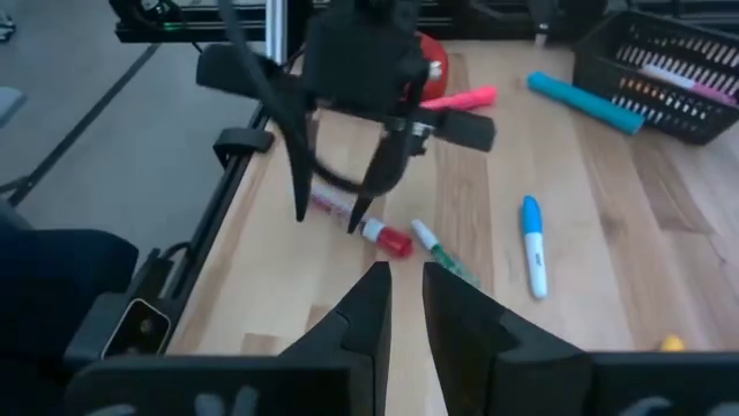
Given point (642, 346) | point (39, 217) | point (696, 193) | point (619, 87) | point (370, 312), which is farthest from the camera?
point (39, 217)

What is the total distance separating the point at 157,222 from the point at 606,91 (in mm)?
1501

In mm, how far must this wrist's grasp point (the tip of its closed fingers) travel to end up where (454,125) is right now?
138

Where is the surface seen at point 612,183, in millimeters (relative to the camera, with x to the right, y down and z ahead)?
(210, -24, 325)

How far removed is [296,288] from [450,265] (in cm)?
11.9

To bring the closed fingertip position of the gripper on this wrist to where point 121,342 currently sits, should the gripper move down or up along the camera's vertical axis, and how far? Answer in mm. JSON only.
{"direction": "down", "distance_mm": 62}

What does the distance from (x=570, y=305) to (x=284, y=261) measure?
0.215 metres

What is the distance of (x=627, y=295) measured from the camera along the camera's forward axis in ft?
0.866

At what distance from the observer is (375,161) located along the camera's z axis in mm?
239

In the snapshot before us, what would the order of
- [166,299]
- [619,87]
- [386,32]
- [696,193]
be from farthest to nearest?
1. [619,87]
2. [696,193]
3. [166,299]
4. [386,32]

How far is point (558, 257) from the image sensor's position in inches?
11.26

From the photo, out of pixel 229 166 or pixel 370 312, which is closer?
pixel 370 312

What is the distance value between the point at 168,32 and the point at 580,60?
529mm

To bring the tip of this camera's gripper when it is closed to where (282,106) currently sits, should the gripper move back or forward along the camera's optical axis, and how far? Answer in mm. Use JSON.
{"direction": "forward", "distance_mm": 117}

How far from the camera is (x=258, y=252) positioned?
30.7 cm

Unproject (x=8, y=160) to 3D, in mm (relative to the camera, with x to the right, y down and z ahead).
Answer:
(-1665, -234, 1710)

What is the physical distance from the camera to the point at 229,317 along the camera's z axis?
0.275 metres

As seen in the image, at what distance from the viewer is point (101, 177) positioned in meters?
1.607

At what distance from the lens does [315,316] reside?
271 millimetres

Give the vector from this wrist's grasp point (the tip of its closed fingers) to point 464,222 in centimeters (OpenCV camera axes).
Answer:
(6.7, -0.9, 20.2)

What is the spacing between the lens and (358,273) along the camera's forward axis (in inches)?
11.41

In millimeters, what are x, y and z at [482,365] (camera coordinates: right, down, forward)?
(19, 26, 63)

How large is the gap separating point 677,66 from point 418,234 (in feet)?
1.115

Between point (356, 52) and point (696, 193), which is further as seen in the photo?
point (696, 193)

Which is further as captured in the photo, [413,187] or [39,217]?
[39,217]

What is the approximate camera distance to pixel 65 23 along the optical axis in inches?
99.08

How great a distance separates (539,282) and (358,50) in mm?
202
